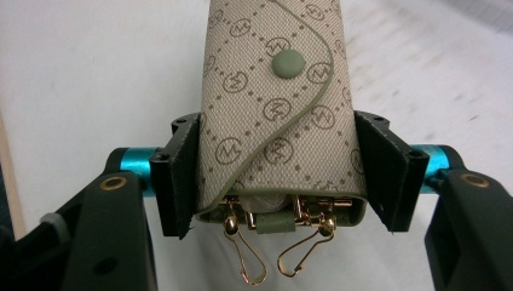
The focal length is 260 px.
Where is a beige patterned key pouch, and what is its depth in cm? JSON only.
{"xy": [282, 178], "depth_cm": 8.4}
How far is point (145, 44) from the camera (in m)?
0.17
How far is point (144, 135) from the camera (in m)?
0.14
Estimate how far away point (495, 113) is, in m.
0.15
